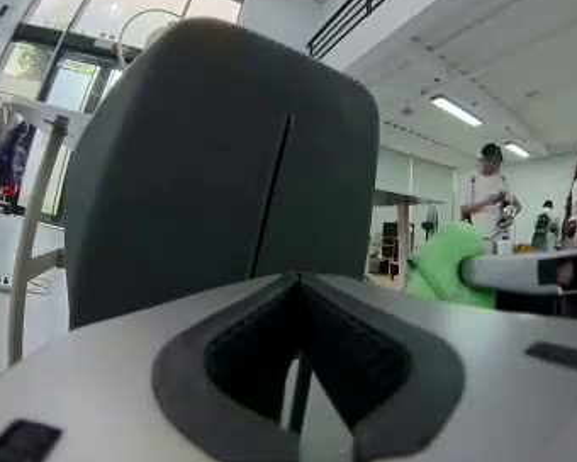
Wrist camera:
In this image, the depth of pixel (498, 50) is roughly 187.9 centimetres.
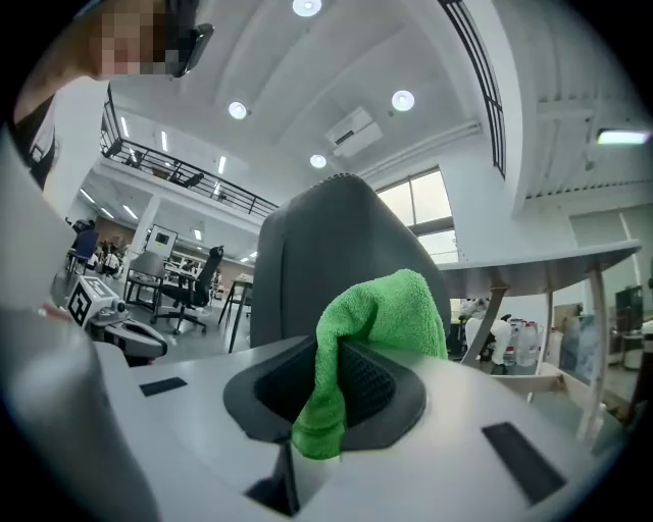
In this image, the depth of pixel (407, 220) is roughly 379.6 centimetres.
